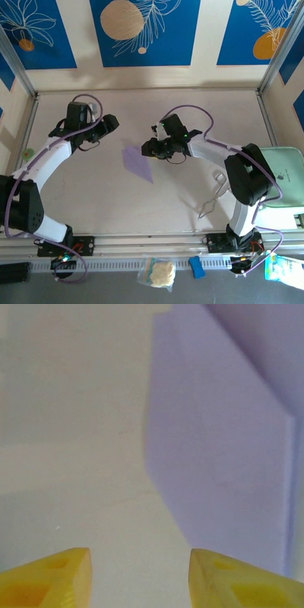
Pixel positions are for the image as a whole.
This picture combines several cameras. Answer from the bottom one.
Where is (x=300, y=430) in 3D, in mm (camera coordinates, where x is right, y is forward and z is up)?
(67, 146, 12)

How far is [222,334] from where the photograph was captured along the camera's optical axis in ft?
0.545

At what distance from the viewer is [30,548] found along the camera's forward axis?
1.139 feet

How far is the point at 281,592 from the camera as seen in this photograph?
0.228ft

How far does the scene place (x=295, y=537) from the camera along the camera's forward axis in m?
0.153

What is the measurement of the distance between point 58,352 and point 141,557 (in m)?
0.184

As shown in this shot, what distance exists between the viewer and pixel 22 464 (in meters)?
0.338

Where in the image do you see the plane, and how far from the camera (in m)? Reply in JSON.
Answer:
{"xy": [226, 442], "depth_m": 0.172}

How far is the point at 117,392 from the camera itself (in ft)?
0.737

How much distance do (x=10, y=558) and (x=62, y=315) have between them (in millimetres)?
298

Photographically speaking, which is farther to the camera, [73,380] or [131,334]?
[73,380]

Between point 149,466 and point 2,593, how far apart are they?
14.9cm

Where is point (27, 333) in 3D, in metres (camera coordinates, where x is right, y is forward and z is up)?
(-0.124, 0.303, 0.122)

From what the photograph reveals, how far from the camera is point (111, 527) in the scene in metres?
0.246

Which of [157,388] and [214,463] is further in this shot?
[157,388]

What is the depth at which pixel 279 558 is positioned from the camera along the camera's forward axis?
0.160 m

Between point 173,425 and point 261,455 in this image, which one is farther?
point 173,425

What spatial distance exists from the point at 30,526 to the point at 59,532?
0.060 meters
